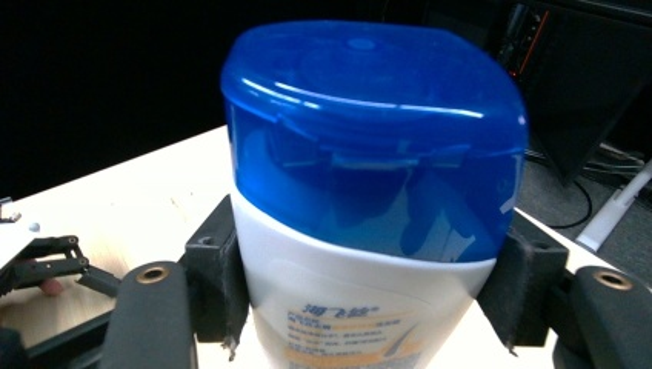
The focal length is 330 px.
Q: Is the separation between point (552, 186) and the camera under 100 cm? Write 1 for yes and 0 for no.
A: 0
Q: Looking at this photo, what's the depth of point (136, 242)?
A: 37.2 cm
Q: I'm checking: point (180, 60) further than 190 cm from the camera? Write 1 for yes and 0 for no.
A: 0
